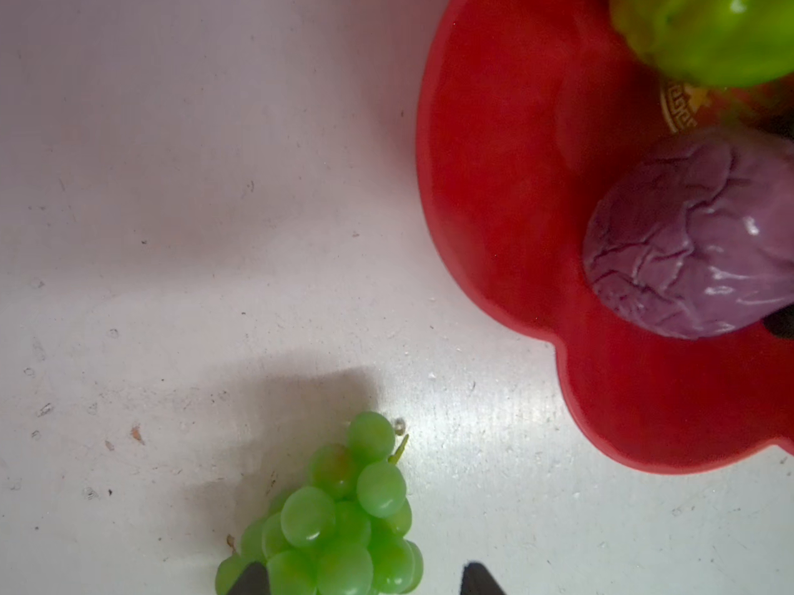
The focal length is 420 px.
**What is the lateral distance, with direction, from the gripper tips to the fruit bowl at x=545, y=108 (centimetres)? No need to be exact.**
right by 6

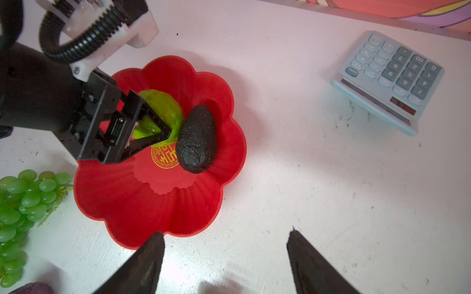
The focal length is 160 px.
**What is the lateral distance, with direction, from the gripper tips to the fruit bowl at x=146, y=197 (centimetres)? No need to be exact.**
left by 13

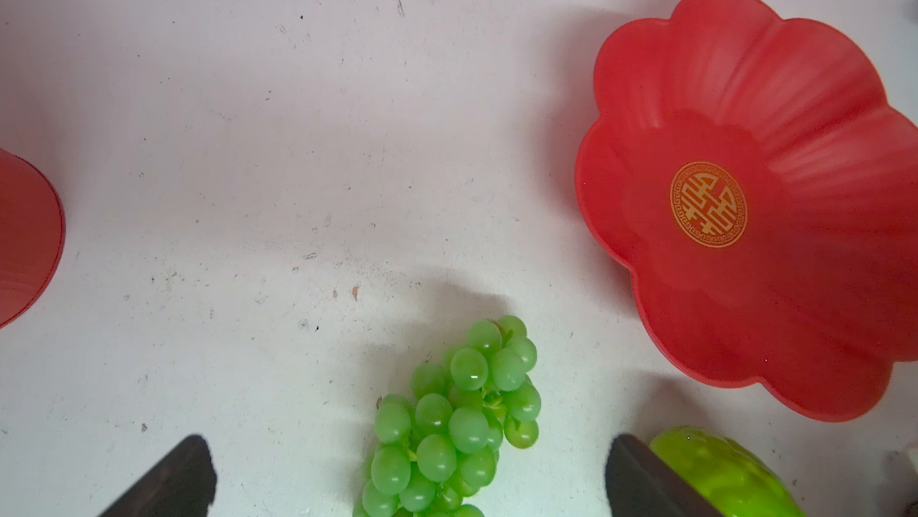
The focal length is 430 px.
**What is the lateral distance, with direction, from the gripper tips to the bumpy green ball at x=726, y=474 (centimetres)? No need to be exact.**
right by 16

